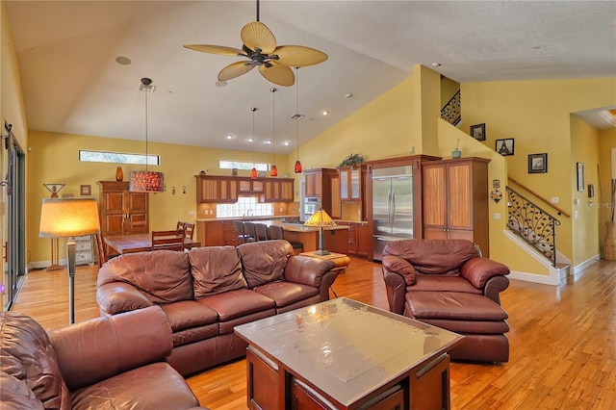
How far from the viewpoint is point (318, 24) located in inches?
184

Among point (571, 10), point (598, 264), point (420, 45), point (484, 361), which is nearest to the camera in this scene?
point (484, 361)

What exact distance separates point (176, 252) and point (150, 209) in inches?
209

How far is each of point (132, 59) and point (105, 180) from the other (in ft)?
11.9

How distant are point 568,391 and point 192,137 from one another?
8.15m

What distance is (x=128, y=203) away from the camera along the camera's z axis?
7238mm

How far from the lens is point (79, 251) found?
22.0ft

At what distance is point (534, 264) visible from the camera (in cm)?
535

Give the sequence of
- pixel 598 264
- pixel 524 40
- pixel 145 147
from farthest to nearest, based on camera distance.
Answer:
pixel 145 147
pixel 598 264
pixel 524 40

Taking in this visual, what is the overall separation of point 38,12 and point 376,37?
425 cm

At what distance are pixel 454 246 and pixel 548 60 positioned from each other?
3361 millimetres

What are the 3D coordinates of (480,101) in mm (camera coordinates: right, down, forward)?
(3628, -2173, 6695)

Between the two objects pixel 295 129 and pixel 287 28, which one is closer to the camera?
pixel 287 28

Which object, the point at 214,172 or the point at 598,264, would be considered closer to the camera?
the point at 598,264

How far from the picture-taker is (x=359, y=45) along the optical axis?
530cm

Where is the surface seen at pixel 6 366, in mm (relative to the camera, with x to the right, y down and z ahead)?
(-1142, 610, 1207)

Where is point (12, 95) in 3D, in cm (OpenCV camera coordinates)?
(-356, -131, 384)

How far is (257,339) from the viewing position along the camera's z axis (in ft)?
6.72

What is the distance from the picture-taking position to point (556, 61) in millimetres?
4727

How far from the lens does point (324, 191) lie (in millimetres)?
8500

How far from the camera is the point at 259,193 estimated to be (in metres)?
9.60

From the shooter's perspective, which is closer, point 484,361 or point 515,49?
point 484,361

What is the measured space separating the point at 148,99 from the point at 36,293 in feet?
12.2
